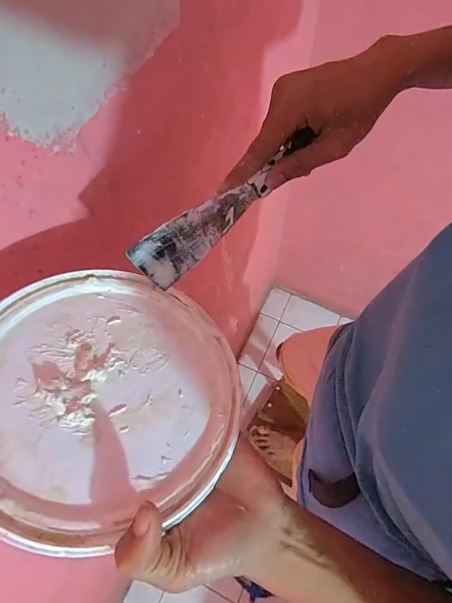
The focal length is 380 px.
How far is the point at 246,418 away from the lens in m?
1.994

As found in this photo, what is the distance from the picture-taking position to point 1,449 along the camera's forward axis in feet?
0.735

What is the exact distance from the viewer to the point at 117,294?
30.4 centimetres

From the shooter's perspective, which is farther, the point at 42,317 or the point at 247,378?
the point at 247,378

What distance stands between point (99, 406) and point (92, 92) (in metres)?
0.258

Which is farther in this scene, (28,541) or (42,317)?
(42,317)

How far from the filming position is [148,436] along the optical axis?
0.833 ft

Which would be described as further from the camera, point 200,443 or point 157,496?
point 200,443

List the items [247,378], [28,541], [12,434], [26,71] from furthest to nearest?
1. [247,378]
2. [26,71]
3. [12,434]
4. [28,541]

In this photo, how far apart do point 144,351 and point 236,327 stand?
1.330 m

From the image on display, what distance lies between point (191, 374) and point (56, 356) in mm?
92

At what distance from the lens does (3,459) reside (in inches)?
8.74

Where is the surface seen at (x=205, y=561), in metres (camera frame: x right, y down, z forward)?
(-0.010, 0.141, 0.224)

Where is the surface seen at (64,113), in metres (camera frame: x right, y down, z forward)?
(-0.132, -0.154, 0.305)

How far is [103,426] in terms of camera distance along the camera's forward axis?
0.249 m

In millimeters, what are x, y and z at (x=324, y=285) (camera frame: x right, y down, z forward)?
(498, -82, 1893)

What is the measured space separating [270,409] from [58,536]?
1.146 metres

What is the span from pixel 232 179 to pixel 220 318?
1.279 meters

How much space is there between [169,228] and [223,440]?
0.153m

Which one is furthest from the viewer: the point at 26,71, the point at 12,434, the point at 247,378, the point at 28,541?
the point at 247,378

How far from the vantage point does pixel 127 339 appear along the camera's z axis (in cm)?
28.6

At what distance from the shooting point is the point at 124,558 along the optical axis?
0.653ft

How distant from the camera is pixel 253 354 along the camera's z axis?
213.4 centimetres
